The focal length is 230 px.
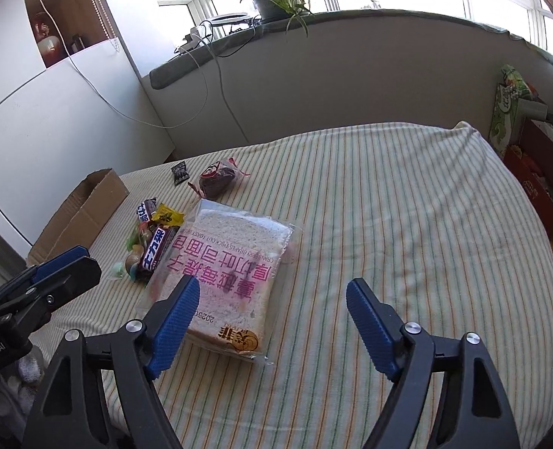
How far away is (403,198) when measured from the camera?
20.8 cm

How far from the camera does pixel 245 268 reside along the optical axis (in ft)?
0.532

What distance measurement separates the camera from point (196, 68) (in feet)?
1.839

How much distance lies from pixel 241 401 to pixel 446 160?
0.317 meters

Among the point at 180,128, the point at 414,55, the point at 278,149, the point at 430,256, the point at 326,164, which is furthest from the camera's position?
the point at 180,128

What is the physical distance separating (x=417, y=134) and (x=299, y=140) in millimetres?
173

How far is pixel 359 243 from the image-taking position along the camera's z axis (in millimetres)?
191

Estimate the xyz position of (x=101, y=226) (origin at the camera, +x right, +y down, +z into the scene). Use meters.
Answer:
(-0.321, 0.005, 0.341)

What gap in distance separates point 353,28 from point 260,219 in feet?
1.923

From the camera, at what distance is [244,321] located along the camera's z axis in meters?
0.140

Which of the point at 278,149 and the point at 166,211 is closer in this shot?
the point at 166,211

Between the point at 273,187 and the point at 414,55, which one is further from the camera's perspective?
the point at 414,55

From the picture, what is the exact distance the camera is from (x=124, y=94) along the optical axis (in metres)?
0.555

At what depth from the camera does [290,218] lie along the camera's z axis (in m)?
0.235

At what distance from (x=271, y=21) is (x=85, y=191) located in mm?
656

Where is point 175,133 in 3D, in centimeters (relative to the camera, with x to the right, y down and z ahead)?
(-37.7, -33.8, 76.6)

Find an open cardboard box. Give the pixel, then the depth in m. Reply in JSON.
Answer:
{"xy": [80, 216], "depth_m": 0.293}

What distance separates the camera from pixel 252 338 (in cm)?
13.4
